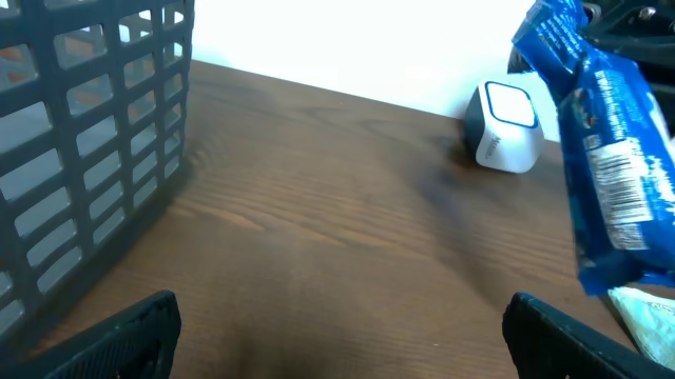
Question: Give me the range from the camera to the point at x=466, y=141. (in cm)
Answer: 53.6cm

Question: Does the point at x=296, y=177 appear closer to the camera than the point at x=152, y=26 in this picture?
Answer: no

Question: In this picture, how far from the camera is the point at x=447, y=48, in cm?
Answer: 53.5cm

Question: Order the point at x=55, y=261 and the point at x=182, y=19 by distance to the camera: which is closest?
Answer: the point at x=55, y=261

